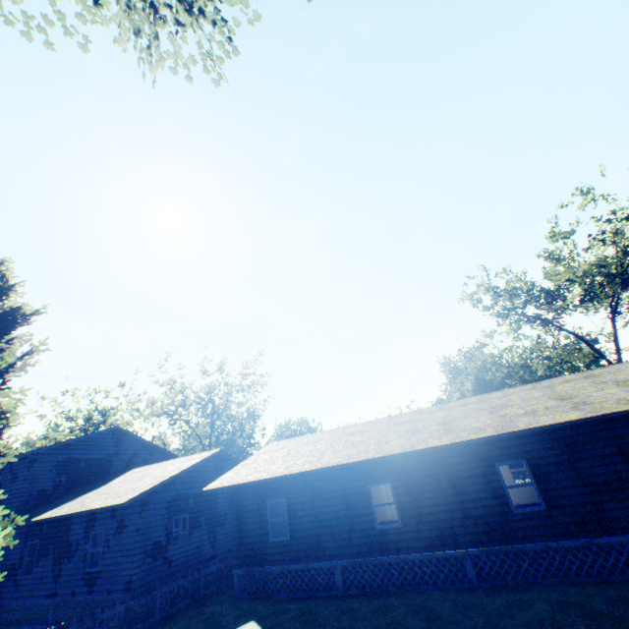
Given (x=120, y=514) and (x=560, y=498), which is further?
(x=120, y=514)

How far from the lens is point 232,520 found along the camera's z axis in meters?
15.2

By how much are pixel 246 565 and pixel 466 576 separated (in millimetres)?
9206

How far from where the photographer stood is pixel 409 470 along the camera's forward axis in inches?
505

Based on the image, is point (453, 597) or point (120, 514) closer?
point (453, 597)

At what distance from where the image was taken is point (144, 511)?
49.0 ft

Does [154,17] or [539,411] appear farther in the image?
[154,17]

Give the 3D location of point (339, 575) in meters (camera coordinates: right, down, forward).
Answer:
(1.00, 10.38, 12.51)

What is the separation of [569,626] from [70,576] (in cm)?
1982

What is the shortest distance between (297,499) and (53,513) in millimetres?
12238

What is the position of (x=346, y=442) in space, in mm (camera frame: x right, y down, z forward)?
(1591, 6388, 15664)

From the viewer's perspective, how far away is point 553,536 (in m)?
10.4

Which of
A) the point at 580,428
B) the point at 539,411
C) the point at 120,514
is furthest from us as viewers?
the point at 120,514

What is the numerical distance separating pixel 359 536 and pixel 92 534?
12979 millimetres

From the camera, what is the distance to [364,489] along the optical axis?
43.5ft

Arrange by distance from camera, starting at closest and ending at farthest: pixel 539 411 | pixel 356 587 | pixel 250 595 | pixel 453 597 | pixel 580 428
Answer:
pixel 453 597 → pixel 580 428 → pixel 539 411 → pixel 356 587 → pixel 250 595

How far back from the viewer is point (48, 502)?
62.3ft

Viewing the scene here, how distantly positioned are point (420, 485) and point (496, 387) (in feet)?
246

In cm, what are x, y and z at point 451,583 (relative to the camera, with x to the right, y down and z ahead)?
(483, 948, 1109)

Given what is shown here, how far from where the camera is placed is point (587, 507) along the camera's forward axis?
10.3 meters

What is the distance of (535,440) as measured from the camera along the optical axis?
452 inches

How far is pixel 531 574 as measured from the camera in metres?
10.3

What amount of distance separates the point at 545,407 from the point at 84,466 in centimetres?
2801
